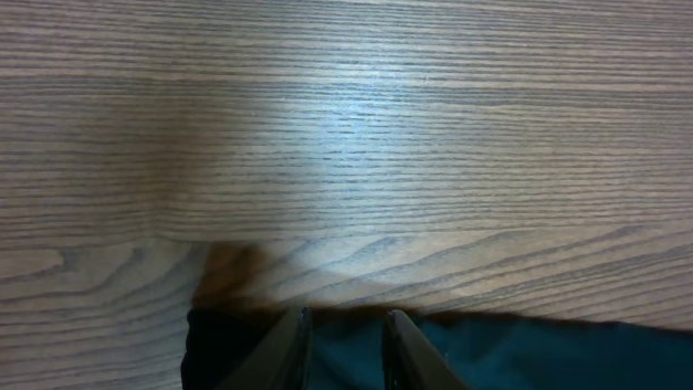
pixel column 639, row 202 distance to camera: 25 cm
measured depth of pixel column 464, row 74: 21 cm
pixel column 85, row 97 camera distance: 18 cm
